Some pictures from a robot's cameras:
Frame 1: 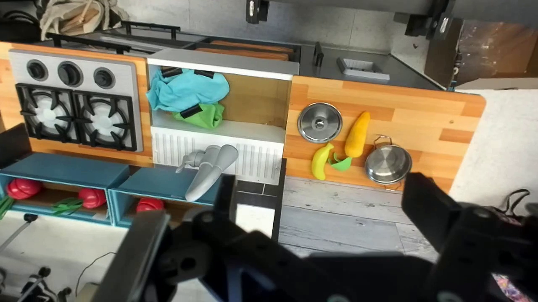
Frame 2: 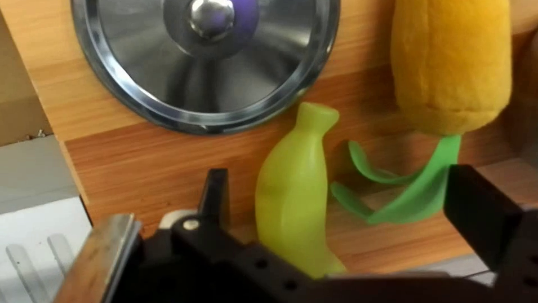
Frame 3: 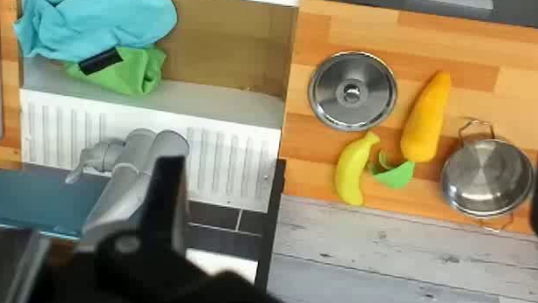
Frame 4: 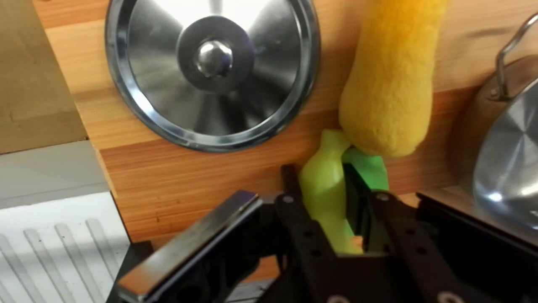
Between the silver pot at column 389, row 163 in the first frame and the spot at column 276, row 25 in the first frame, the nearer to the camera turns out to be the silver pot at column 389, row 163 in the first frame.
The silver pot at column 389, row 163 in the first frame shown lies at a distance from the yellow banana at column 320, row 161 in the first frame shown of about 0.148 m.
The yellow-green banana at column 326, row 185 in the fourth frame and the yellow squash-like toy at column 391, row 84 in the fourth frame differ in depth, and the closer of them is the yellow squash-like toy.
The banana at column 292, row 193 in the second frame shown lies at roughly 0.170 m from the camera.
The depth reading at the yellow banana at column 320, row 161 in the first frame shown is 0.710 m.
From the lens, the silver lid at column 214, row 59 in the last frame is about 0.150 m away.
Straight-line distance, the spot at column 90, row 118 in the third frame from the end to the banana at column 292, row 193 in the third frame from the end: 0.089 m.
